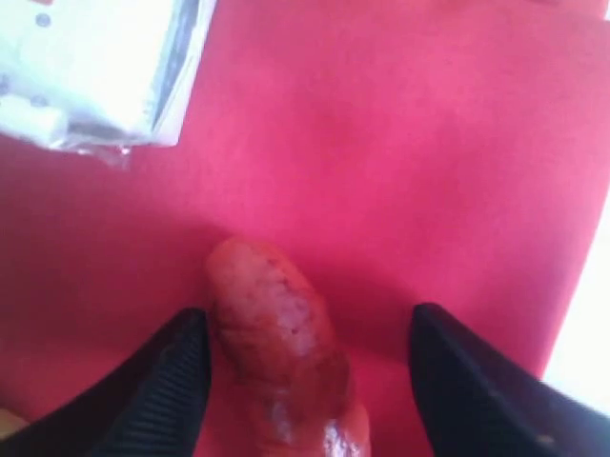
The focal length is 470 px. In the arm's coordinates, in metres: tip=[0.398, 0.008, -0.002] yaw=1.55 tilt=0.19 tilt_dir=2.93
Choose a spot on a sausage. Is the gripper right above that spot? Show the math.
Sausage: pixel (276, 334)
Where the gripper would land: (309, 341)
Error right in the image ≈ -0.008 m
Error up in the image ≈ 0.008 m
Image right, in the arm's axes = (cos(yaw), sin(yaw)) = (cos(1.55), sin(1.55)) = (0.021, 1.000)
Image up, in the arm's axes = (-sin(yaw), cos(yaw)) = (-1.000, 0.021)
Move = error right × image right + error up × image up = -0.008 × (0.021, 1.000) + 0.008 × (-1.000, 0.021) = (-0.008, -0.008) m
Goal = tip + move = (0.398, 0.008) + (-0.008, -0.008) = (0.390, 0.000) m
Distance to move = √((-0.008)² + (-0.008)²) = 0.011 m
Lined up (within 0.02 m)? 0.011 < 0.02, so yes
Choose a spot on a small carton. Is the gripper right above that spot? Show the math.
Small carton: pixel (95, 66)
Where the gripper would land: (309, 341)
Error right in the image ≈ -0.038 m
Error up in the image ≈ 0.063 m
Image right, in the arm's axes = (cos(yaw), sin(yaw)) = (cos(1.55), sin(1.55)) = (0.021, 1.000)
Image up, in the arm's axes = (-sin(yaw), cos(yaw)) = (-1.000, 0.021)
Move = error right × image right + error up × image up = -0.038 × (0.021, 1.000) + 0.063 × (-1.000, 0.021) = (-0.064, -0.037) m
Goal = tip + move = (0.398, 0.008) + (-0.064, -0.037) = (0.334, -0.029) m
Distance to move = √((-0.064)² + (-0.037)²) = 0.074 m
Lined up (within 0.02 m)? 0.074 ≥ 0.02, so no
